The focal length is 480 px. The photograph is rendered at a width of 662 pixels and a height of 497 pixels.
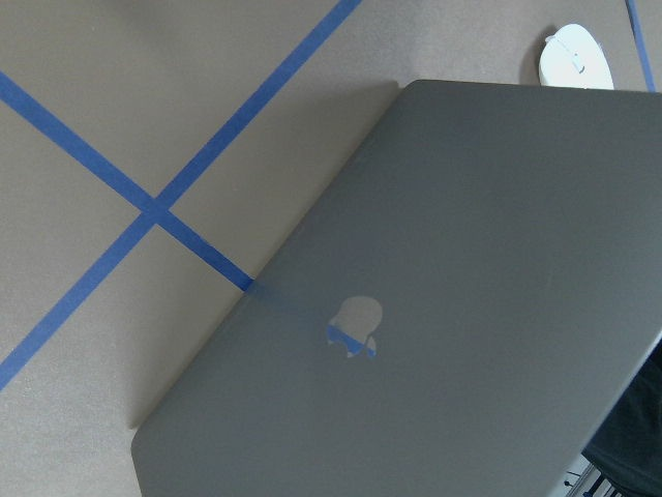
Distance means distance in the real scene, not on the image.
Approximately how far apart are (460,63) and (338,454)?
28.0cm

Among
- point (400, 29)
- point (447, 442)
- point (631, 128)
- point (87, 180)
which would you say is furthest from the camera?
point (400, 29)

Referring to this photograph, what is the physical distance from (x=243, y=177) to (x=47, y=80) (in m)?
0.110

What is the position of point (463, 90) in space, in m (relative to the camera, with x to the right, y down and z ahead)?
(0.079, -0.095, 0.284)

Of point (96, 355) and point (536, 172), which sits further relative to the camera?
point (96, 355)

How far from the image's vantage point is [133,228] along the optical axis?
269 millimetres

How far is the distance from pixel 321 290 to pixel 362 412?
8.0 centimetres

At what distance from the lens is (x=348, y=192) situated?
0.997 feet

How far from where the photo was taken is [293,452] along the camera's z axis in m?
0.218

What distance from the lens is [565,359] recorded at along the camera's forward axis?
6.55 inches

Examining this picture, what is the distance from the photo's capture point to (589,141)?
20.9 centimetres

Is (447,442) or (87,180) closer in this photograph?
(447,442)

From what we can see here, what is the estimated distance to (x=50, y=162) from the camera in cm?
23.8

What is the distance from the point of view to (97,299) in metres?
0.271

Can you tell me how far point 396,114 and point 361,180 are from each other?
0.054m

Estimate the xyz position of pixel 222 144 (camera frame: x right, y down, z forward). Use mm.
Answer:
(-63, -62, 279)

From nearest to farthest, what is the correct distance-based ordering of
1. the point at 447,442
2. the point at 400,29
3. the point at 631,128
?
the point at 447,442 → the point at 631,128 → the point at 400,29

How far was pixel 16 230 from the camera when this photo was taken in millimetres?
240

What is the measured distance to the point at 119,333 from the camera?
0.284 meters

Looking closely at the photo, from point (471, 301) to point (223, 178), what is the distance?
0.162 metres

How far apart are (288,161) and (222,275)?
84 millimetres

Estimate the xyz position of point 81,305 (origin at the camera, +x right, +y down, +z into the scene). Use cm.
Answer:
(-13.9, 3.1, 26.8)

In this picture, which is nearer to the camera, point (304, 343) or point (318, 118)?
point (304, 343)
